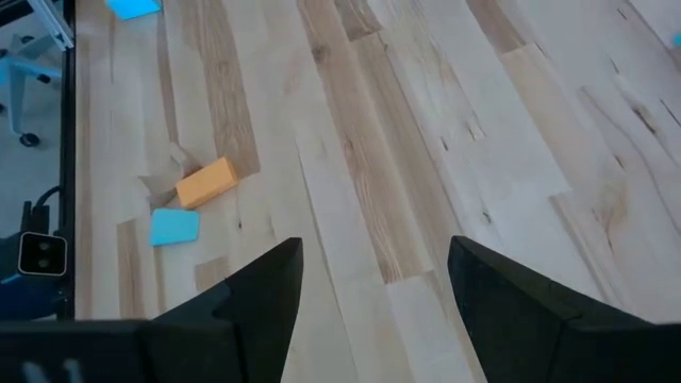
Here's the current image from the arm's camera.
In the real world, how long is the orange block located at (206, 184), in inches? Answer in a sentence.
The length of the orange block located at (206, 184) is about 2.5 inches.

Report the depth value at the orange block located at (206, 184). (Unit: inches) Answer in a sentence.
The orange block located at (206, 184) has a depth from the camera of 13.8 inches.

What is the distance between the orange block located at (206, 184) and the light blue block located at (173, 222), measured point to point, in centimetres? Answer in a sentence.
Going straight from the orange block located at (206, 184) to the light blue block located at (173, 222) covers 5.0 centimetres.

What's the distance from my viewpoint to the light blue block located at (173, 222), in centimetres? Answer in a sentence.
The z-distance from the camera to the light blue block located at (173, 222) is 34.4 centimetres.

